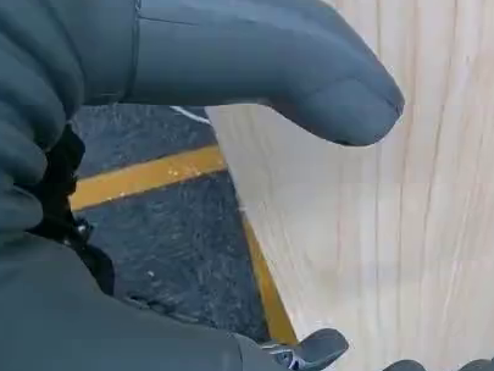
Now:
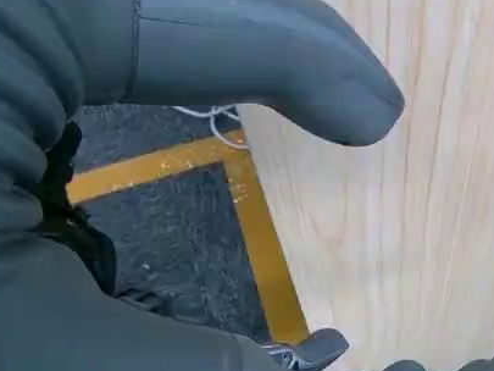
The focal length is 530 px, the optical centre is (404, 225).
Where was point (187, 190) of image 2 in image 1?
[193, 198]
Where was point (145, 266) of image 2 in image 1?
[150, 273]
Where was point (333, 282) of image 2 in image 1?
[328, 311]
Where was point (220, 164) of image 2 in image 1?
[227, 171]
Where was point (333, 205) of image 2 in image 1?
[326, 239]
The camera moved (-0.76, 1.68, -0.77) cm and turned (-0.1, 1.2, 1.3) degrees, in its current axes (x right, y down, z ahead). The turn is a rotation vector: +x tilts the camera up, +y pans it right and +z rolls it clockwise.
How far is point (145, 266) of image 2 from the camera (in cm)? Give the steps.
In image 1: (150, 273)
Lens distortion: small
Corrected for the turn = (150, 273) rotated by (0.1, -1.2, -1.3) degrees = (137, 278)
Parallax in y = 278 − 266 = 12 px
Pixels from centre = 278 − 225 = 53 px
Depth = (focal length × move down − pixels from centre × move ahead) / parallax = (530 × 1.68 − 53 × (-0.77)) / 12 = (890.4 − (-40.81)) / 12 = 931.21 / 12 = 77.6 cm
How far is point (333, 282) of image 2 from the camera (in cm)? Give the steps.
In image 1: (328, 311)
Lens distortion: small
Corrected for the turn = (328, 311) rotated by (0.1, -1.2, -1.3) degrees = (319, 312)
Parallax in y = 312 − 282 = 30 px
Pixels from centre = 312 − 225 = 87 px
Depth = (focal length × move down − pixels from centre × move ahead) / parallax = (530 × 1.68 − 87 × (-0.77)) / 30 = (890.4 − (-66.99)) / 30 = 957.39 / 30 = 31.9 cm
